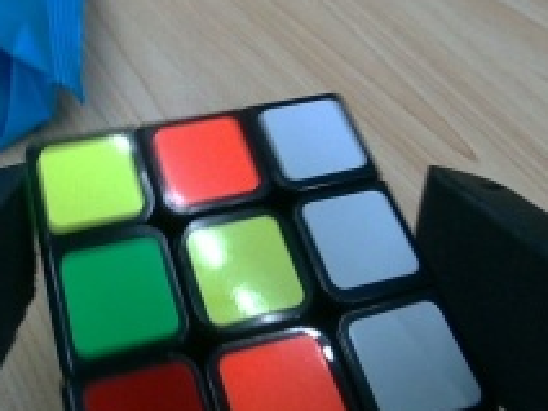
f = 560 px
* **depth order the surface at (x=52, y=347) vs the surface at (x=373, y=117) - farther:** The surface at (x=373, y=117)
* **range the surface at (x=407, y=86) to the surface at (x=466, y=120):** 2 centimeters
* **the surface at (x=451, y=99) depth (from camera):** 19 centimeters
